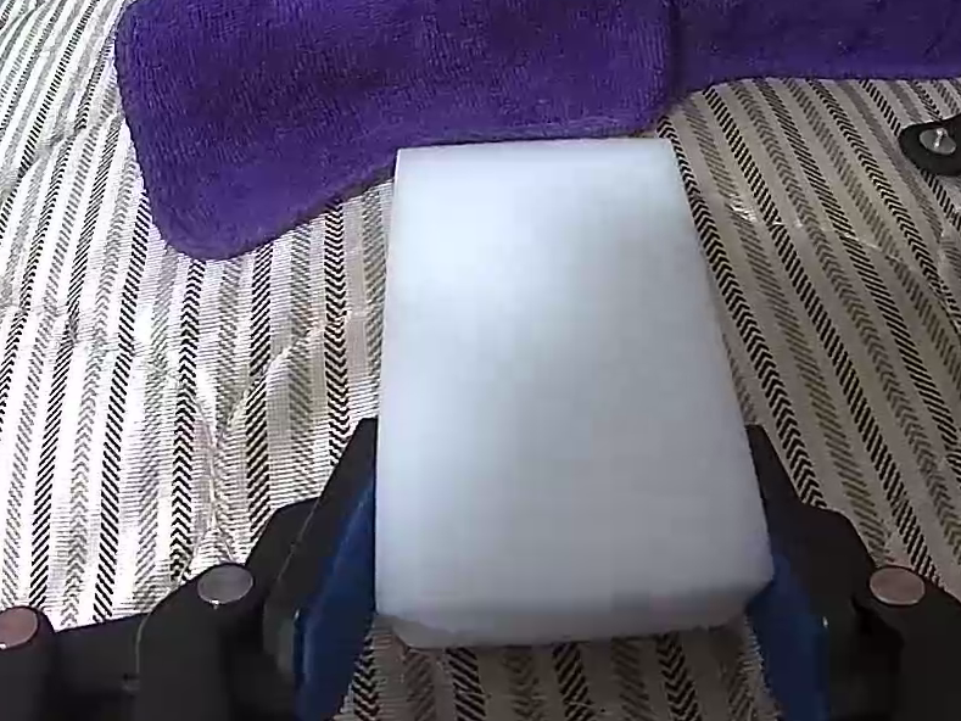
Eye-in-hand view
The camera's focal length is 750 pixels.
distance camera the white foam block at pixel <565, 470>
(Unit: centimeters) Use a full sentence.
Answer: Measured from the camera, the white foam block at pixel <565, 470> is 9.3 cm away.
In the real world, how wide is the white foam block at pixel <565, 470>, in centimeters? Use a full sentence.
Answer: To fit around the white foam block at pixel <565, 470>, the fingers should spread 4.9 cm.
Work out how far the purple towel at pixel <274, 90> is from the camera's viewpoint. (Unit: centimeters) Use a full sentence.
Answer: The purple towel at pixel <274, 90> lies at roughly 14.9 cm from the camera.
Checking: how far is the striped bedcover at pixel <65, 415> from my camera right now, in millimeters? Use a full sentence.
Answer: The depth of the striped bedcover at pixel <65, 415> is 124 mm.
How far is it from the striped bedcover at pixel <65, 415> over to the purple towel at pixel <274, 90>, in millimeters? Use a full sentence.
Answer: The distance separating the striped bedcover at pixel <65, 415> and the purple towel at pixel <274, 90> is roughly 82 mm.
